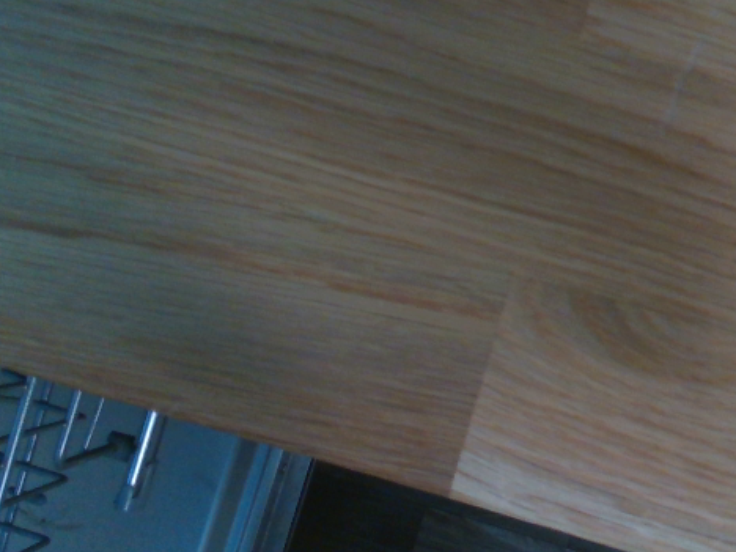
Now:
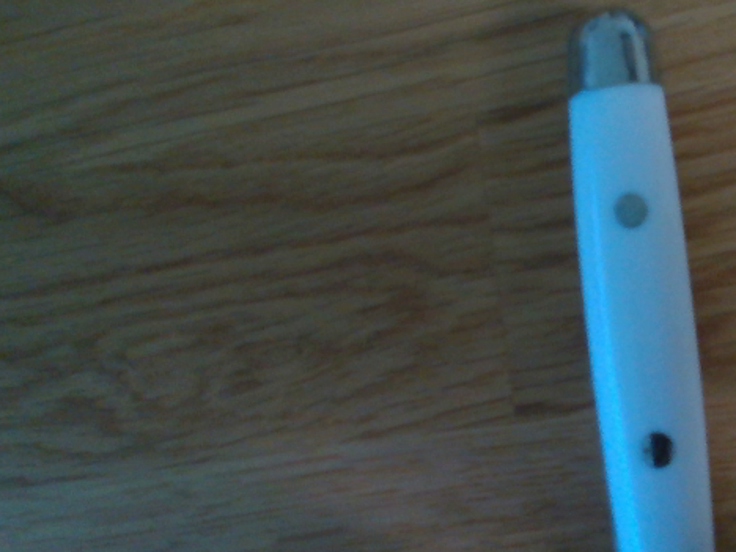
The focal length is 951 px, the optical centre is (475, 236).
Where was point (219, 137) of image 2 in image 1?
out of view
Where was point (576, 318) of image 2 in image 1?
out of view
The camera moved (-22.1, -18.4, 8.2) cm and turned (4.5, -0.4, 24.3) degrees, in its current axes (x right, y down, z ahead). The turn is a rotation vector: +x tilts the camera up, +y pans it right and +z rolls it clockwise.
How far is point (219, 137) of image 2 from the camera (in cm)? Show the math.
Same point in image 1: out of view, so can't triangulate
Depth ≈ 15.7 cm
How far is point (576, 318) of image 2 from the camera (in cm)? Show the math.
Same point in image 1: out of view, so can't triangulate
Depth ≈ 15.0 cm
